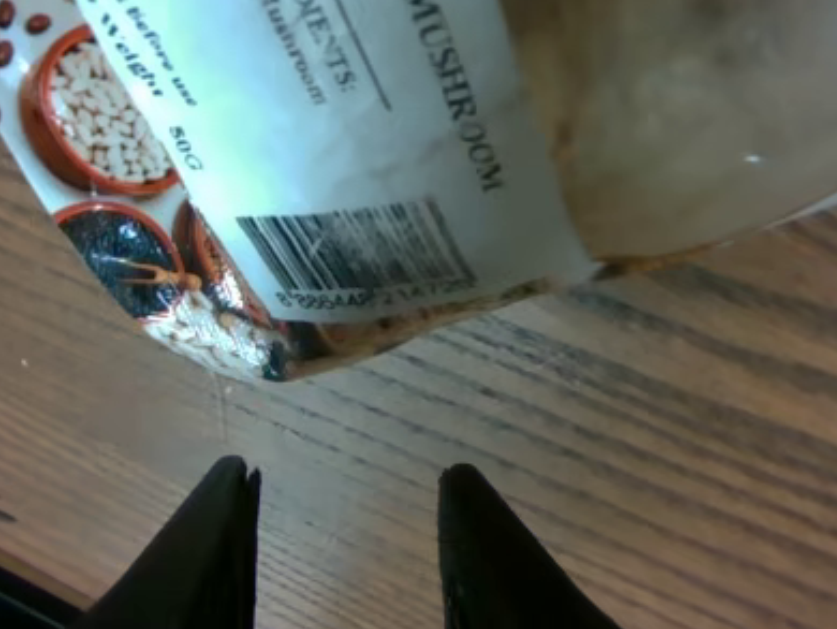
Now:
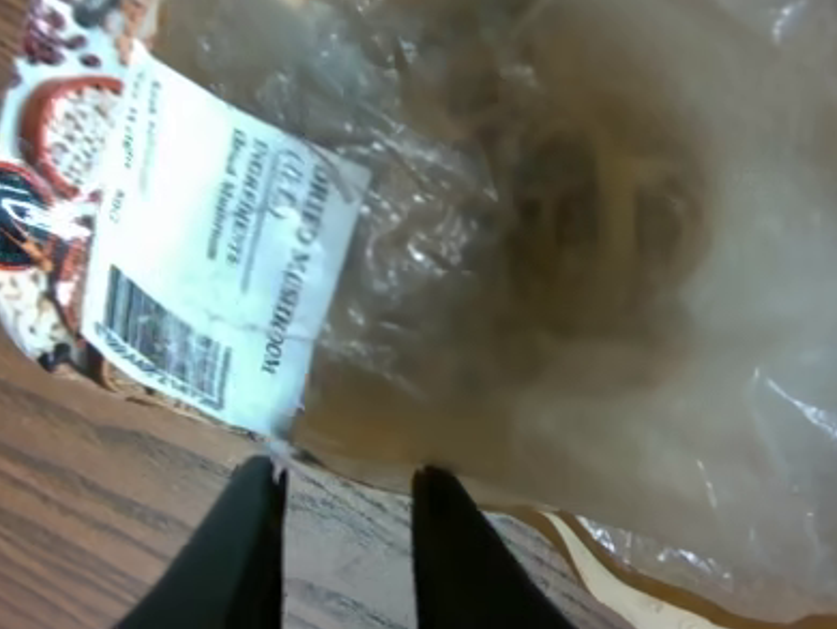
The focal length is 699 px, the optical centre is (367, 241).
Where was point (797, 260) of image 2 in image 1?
out of view
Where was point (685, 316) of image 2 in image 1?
out of view
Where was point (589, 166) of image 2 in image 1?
out of view
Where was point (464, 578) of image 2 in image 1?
on the gripper
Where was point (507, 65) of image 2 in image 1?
out of view
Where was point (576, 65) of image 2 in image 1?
out of view
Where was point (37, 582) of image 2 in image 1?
out of view
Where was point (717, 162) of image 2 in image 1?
out of view
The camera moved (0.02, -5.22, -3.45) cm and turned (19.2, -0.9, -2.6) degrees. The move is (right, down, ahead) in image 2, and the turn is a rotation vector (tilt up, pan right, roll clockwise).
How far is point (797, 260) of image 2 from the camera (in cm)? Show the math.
Same point in image 1: out of view, so can't triangulate
Depth ~ 10.6 cm
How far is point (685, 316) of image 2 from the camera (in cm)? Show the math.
Same point in image 1: out of view, so can't triangulate
Depth ~ 11.2 cm
